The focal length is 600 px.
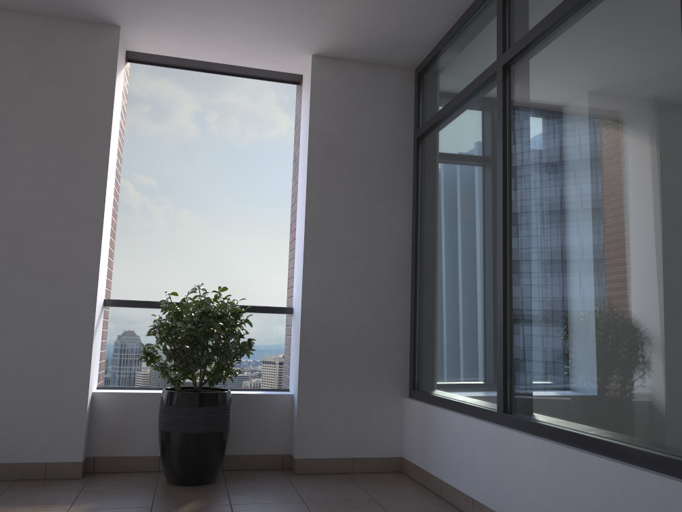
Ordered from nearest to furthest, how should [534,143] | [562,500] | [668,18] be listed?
[668,18] → [562,500] → [534,143]

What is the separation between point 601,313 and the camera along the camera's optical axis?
232 centimetres

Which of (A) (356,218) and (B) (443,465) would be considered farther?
(A) (356,218)

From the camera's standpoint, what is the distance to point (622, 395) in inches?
85.5

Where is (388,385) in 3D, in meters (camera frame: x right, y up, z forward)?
(0.33, -0.90, 4.15)

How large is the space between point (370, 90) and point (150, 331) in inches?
90.1

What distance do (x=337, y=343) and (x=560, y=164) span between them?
2022 mm

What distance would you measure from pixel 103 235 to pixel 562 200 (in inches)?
109

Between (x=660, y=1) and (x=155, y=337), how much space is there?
3.47 m

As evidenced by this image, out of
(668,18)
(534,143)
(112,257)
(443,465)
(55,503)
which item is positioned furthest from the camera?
(112,257)

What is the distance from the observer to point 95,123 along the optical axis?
388 centimetres

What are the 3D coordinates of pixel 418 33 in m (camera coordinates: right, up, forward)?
(0.51, 1.47, 3.96)

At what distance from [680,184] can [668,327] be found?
18.6 inches

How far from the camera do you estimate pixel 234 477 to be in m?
3.79

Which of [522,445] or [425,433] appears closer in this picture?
[522,445]

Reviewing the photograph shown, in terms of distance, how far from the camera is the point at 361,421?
13.4ft

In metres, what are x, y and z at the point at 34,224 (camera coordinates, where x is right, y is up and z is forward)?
(-1.90, 0.20, 3.72)

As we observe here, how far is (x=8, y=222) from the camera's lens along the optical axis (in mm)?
3684

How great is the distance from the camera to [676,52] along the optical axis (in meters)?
2.03

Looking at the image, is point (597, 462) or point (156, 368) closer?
point (597, 462)

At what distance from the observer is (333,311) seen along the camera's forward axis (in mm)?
4115

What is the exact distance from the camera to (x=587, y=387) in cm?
237

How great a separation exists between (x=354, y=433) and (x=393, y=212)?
1561 millimetres
